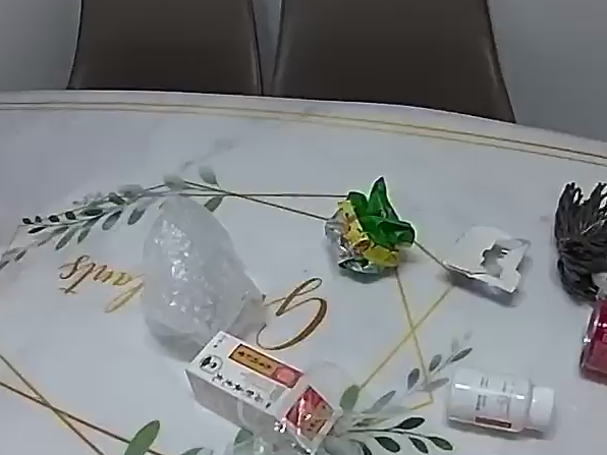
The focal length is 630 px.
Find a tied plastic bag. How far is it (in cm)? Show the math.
Pixel: (197, 286)
Edge pixels: (156, 218), (216, 332)
Apparent span = sqrt((216 - 156)^2 + (332 - 218)^2) = 129 px
Actual span ≈ 11.3 cm
Depth = focal length * actual span / apparent span = 630 * 11.3 / 129 = 55.2 cm
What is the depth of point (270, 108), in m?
0.866
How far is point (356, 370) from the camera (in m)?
0.549
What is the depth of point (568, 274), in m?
0.576
